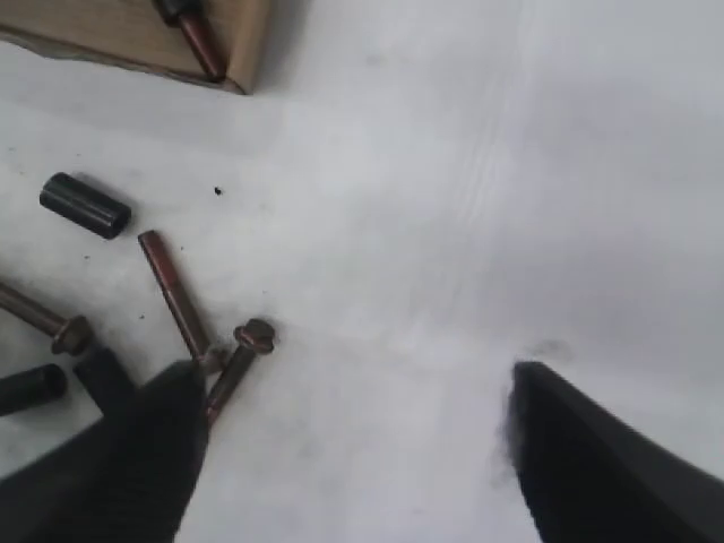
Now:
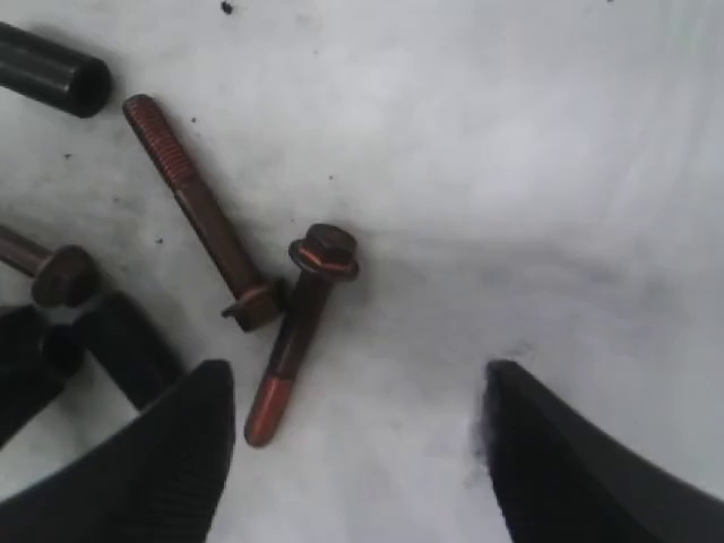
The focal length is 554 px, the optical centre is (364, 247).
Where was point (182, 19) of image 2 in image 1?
[185, 190]
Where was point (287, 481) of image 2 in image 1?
[204, 479]
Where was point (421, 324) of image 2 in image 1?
[304, 382]
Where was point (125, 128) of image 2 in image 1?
[133, 246]
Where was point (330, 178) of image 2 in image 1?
[262, 292]
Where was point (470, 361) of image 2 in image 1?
[329, 405]
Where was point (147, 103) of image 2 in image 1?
[156, 236]
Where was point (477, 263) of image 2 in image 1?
[340, 349]
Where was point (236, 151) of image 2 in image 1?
[206, 269]
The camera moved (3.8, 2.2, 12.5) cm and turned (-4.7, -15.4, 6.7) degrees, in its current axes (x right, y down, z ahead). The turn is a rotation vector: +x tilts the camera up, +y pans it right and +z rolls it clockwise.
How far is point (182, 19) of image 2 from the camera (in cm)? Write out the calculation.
Match in image 1: (185, 190)
Lens distortion: small
Without the rotation = (185, 190) rotated by (4.7, 15.4, -6.7) degrees = (331, 159)
Parallax in x = 331 - 182 = 149 px
Pixels from centre = 331 - 364 = -33 px
Depth = (focal length · move right - pixels from centre · move ahead) / parallax = (554 · 3.8 - (-33) · 12.5) / 149 = (2105.2 - (-412.5)) / 149 = 2517.7 / 149 = 16.9 cm
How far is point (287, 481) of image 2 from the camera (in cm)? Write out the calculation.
Match in image 1: (204, 479)
Lens distortion: small
Without the rotation = (204, 479) rotated by (4.7, 15.4, -6.7) degrees = (383, 428)
Parallax in x = 383 - 287 = 96 px
Pixels from centre = 383 - 364 = 19 px
Depth = (focal length · move right - pixels from centre · move ahead) / parallax = (554 · 3.8 - 19 · 12.5) / 96 = (2105.2 - 237.5) / 96 = 1867.7 / 96 = 19.5 cm
